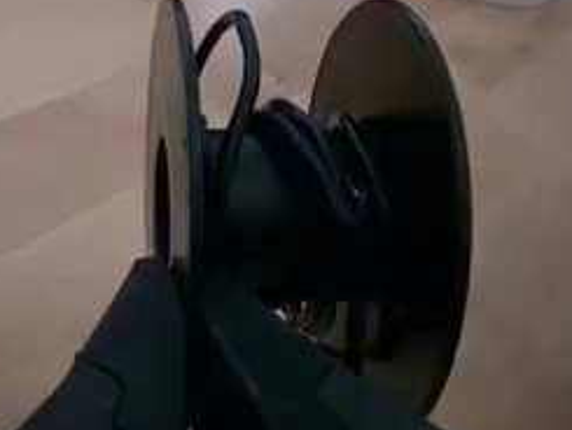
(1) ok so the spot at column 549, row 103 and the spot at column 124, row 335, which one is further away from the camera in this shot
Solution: I'd go with the spot at column 549, row 103.
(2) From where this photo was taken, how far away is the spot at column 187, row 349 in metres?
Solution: 0.080m or so.
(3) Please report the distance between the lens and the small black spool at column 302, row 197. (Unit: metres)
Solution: 0.125m, roughly.
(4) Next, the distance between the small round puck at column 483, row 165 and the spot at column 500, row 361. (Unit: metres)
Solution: The camera can't see the small round puck from here.
